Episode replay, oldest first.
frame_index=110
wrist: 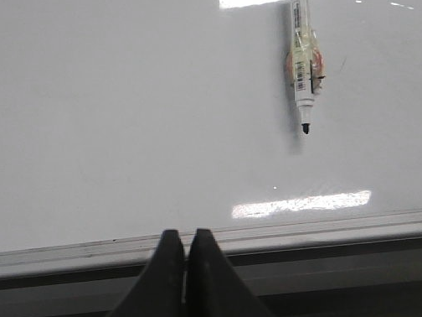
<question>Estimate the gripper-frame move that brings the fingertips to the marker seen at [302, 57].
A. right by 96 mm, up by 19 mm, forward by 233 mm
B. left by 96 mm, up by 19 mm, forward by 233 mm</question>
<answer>A.</answer>
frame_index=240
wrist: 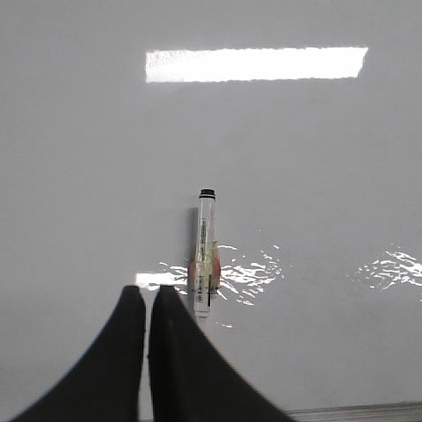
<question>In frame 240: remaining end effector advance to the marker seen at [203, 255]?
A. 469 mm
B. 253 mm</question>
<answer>B.</answer>
